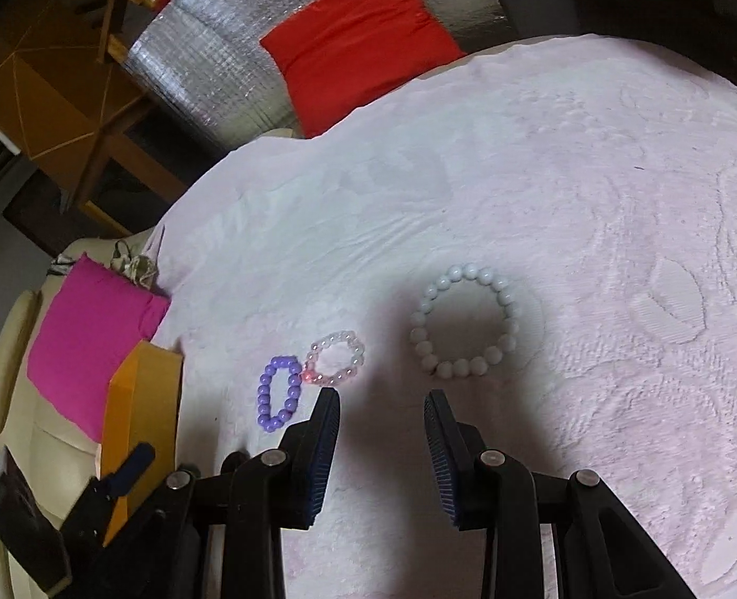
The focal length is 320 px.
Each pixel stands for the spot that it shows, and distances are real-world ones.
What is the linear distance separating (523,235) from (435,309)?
0.244 ft

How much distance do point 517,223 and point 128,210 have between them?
48.32 inches

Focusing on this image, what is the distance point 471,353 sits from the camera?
167 mm

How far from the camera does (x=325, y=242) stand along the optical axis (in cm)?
30.4

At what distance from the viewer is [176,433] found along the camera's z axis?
0.307 m

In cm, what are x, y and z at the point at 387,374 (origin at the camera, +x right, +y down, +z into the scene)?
(1.1, 4.5, 19.2)

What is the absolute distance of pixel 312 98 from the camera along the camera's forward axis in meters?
0.623

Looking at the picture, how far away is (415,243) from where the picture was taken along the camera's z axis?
23.1cm

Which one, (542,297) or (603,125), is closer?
(542,297)

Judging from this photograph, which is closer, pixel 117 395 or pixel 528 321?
pixel 528 321

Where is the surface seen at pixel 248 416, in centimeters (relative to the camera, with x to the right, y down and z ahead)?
(-10.3, 9.9, 25.1)

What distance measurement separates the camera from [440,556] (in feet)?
0.386

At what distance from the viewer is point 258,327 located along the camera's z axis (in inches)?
11.86

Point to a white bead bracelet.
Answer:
(463, 329)

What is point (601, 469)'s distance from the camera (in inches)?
3.93

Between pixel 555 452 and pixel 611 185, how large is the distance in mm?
173

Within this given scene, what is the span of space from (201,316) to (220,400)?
0.555 feet

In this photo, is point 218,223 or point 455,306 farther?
point 218,223
